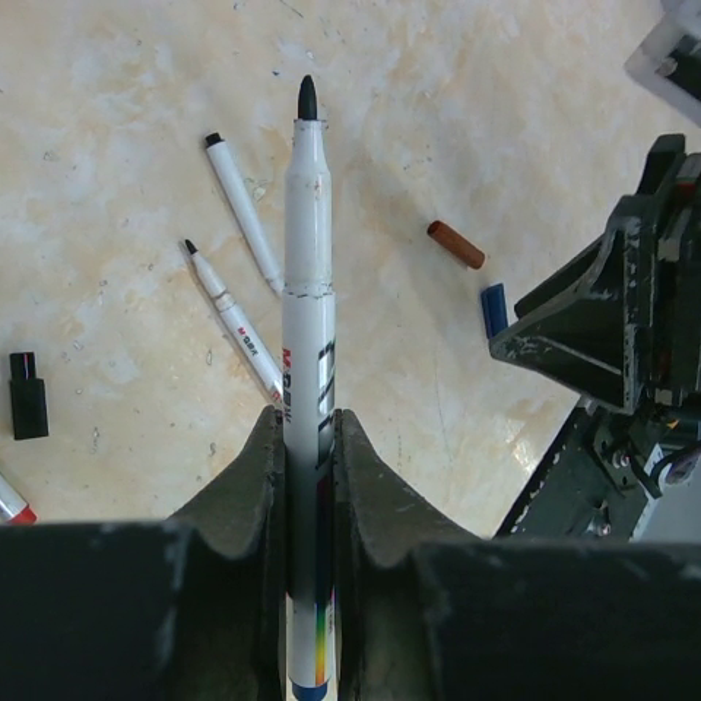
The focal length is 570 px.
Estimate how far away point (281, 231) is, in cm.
29.0
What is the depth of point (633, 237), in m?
0.21
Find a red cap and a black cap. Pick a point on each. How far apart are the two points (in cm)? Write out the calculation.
Red cap: pixel (27, 511), depth ≈ 21.8 cm
Black cap: pixel (29, 402), depth ≈ 21.7 cm
Gap across the image ≈ 4.2 cm
Depth gap = 21.8 - 21.7 = 0.1 cm
Straight-line distance = √(gap across the image² + depth gap²) = √(4.2² + 0.1²) = 4.2 cm
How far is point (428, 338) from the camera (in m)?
0.34
